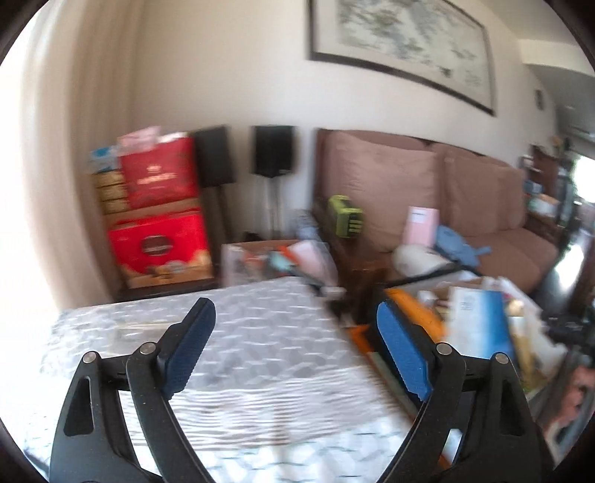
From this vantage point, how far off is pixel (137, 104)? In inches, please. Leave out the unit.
31.1

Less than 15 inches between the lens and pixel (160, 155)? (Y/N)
N

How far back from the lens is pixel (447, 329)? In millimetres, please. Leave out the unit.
239

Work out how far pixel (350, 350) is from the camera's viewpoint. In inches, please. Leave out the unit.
12.1

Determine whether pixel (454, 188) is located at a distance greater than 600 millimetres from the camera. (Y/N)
Y

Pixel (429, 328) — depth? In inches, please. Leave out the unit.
10.0

